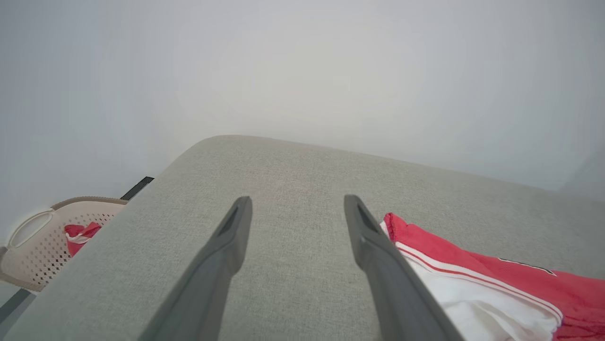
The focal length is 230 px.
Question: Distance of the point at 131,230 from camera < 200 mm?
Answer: no

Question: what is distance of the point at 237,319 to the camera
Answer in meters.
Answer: 0.205 m

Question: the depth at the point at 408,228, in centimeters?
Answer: 29.2 cm

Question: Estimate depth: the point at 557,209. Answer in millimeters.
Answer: 334 mm

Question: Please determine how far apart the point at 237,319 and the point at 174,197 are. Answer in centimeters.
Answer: 19.1 cm

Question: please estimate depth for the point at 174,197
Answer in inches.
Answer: 12.7 in

